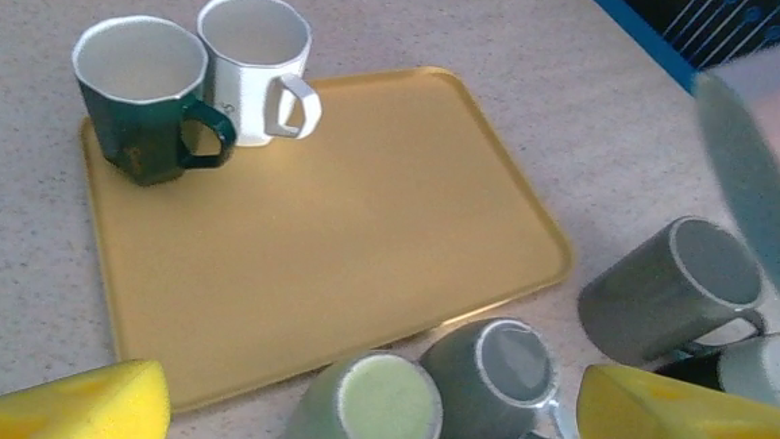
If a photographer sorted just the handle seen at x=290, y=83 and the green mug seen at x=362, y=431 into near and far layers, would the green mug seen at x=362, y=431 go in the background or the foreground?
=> the foreground
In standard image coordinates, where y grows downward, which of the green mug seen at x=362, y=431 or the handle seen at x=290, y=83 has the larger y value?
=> the green mug
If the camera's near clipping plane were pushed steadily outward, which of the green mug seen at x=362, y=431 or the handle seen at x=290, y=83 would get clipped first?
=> the green mug
